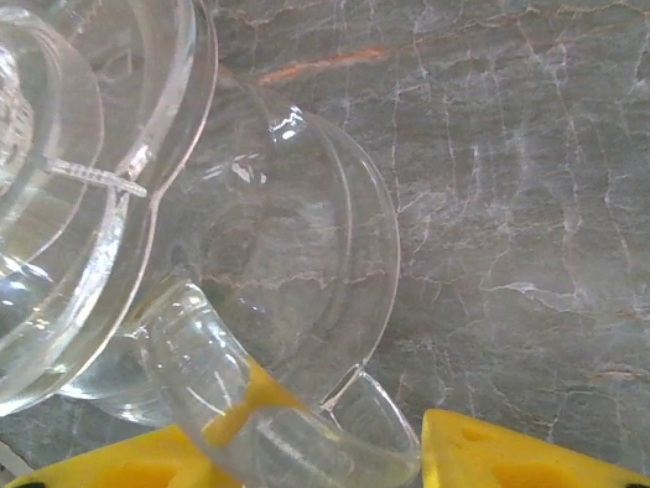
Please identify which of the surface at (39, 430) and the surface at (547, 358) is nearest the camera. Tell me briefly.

The surface at (547, 358) sits closer.

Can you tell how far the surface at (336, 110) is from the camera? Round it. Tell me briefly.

Its depth is about 18 centimetres.

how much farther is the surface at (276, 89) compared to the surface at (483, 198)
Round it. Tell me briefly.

Depth difference is 4 centimetres.

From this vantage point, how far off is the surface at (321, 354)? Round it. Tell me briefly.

Depth: 15 centimetres.

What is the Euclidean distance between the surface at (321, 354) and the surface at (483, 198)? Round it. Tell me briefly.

7 centimetres

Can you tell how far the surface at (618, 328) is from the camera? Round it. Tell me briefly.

I'd estimate 12 centimetres.

